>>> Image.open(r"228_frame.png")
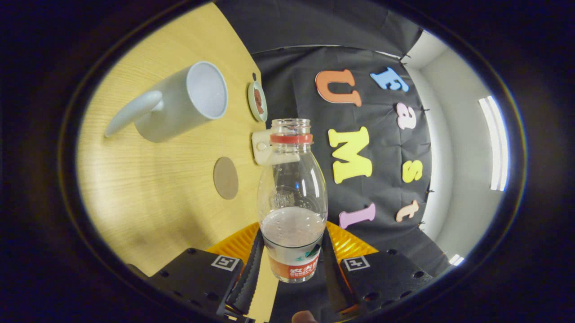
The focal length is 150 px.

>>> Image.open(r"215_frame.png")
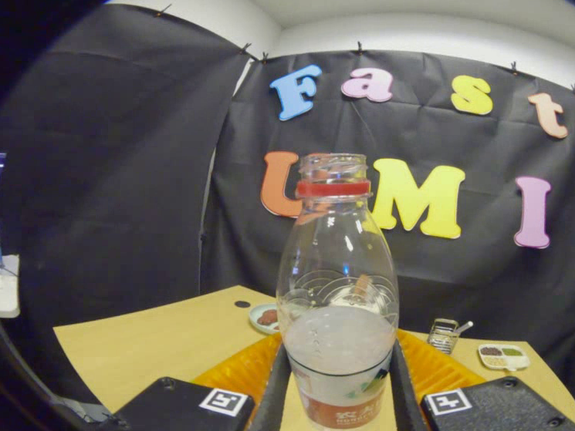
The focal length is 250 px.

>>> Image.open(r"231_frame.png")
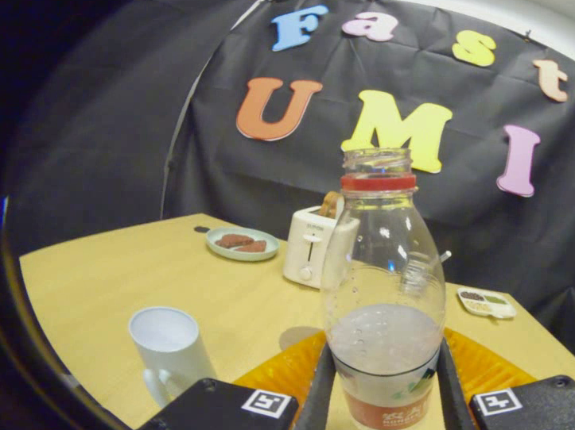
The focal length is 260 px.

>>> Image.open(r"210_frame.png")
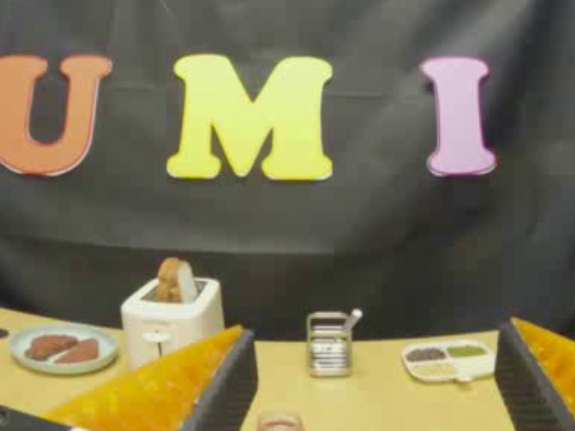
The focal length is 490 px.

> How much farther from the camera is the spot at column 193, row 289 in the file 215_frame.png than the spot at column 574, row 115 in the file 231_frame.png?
71.2cm
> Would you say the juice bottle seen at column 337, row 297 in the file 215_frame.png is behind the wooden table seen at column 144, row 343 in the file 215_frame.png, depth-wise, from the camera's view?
No
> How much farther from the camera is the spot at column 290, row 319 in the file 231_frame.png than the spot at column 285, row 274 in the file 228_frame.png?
28.3cm
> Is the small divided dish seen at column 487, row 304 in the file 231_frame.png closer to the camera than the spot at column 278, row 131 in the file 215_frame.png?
Yes
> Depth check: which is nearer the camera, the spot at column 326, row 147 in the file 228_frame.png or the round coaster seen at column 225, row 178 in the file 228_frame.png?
The round coaster seen at column 225, row 178 in the file 228_frame.png
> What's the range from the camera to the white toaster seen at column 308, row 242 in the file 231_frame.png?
Approximately 50.4cm
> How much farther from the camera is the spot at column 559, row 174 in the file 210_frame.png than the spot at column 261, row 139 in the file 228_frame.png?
51.9cm
